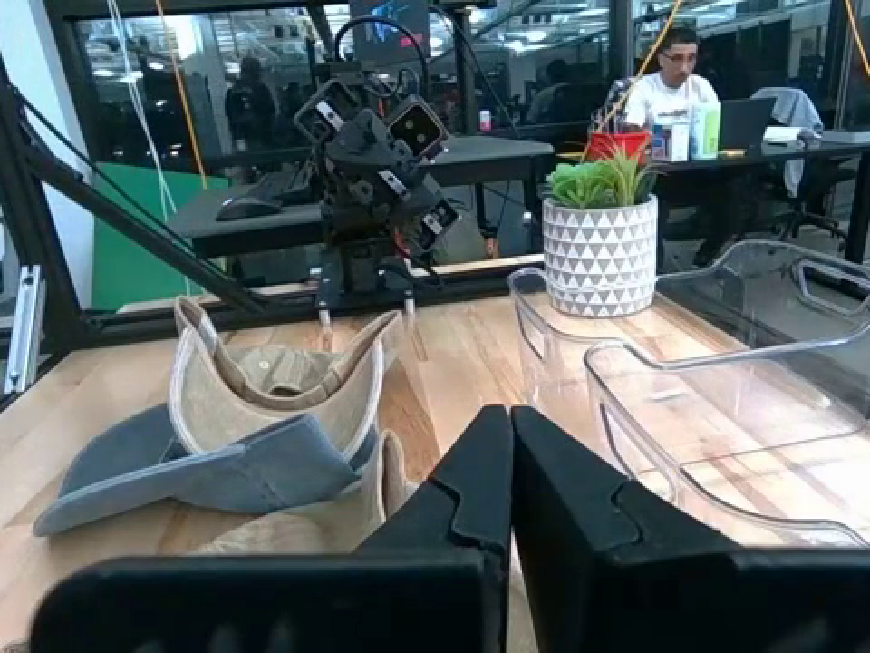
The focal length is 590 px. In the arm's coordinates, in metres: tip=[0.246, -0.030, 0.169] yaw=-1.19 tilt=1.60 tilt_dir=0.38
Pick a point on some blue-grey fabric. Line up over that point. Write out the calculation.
Blue-grey fabric: at (281, 470)
Spot straight below the gripper: below the image
Error right in the image ≈ -0.131 m
Error up in the image ≈ 0.206 m
Image right, in the arm's axes = (cos(yaw), sin(yaw)) = (cos(-1.19), sin(-1.19)) = (0.372, -0.928)
Image up, in the arm's axes = (-sin(yaw), cos(yaw)) = (0.928, 0.372)
Move = error right · image right + error up · image up = -0.131 · (0.372, -0.928) + 0.206 · (0.928, 0.372) = (0.142, 0.198) m
Target = tip + move = (0.246, -0.030) + (0.142, 0.198) = (0.388, 0.168) m
Distance to move = √(0.142² + 0.198²) = 0.244 m
Already lined up (within 0.02 m)? 0.244 ≥ 0.02, so no
